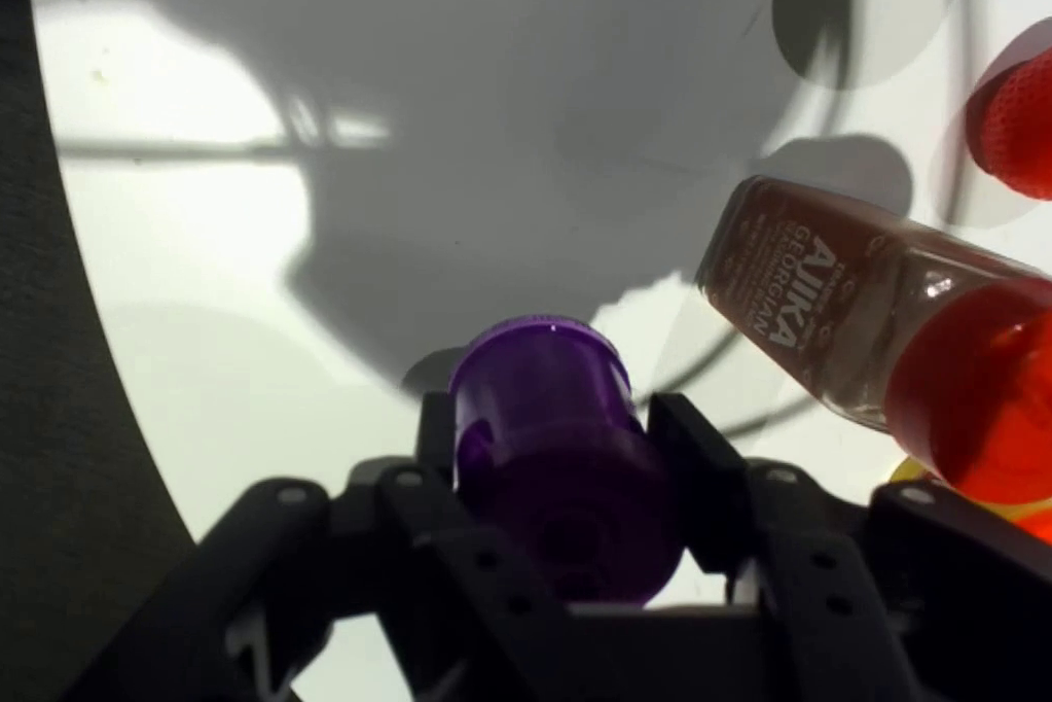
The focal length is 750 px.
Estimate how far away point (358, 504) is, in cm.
12.6
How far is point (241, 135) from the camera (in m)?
0.219
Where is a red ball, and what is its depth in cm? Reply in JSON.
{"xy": [1024, 154], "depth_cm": 21.1}
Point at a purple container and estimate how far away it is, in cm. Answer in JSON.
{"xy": [563, 479], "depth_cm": 13.7}
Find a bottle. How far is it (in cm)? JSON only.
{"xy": [914, 327], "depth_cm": 15.4}
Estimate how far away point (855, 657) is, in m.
0.078
